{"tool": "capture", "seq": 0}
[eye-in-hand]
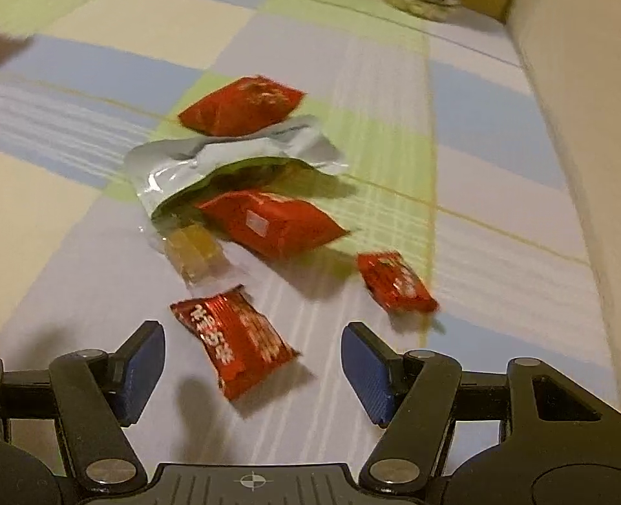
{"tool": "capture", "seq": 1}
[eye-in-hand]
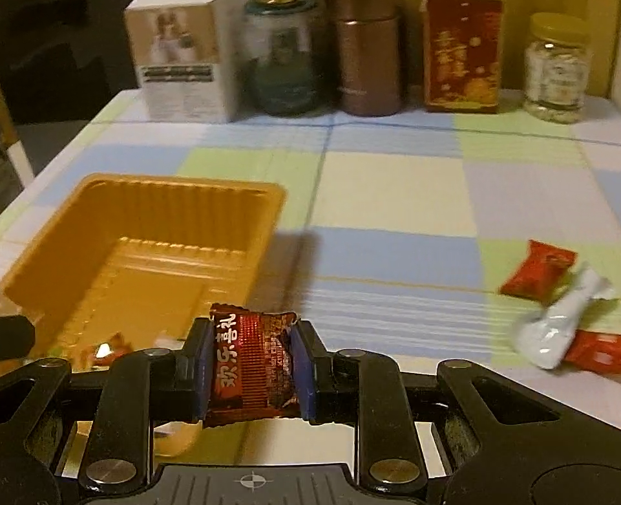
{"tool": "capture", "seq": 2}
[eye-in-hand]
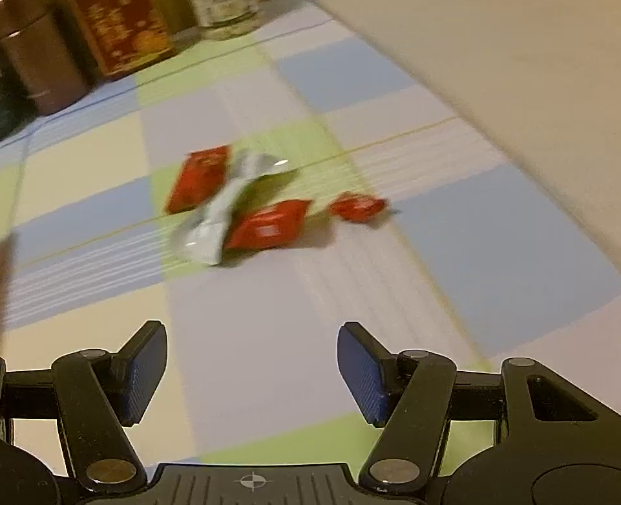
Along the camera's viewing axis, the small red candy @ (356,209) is thirty-six centimetres out.
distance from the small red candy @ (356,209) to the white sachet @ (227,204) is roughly ten centimetres
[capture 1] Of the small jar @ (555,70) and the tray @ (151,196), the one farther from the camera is the small jar.
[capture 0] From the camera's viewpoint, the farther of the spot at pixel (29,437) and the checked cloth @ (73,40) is the checked cloth @ (73,40).
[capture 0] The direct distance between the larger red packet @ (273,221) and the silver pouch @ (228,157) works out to five centimetres.
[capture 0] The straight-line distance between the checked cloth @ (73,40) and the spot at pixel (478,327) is thirty-seven centimetres.
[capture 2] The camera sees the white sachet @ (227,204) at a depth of thirty-seven centimetres.
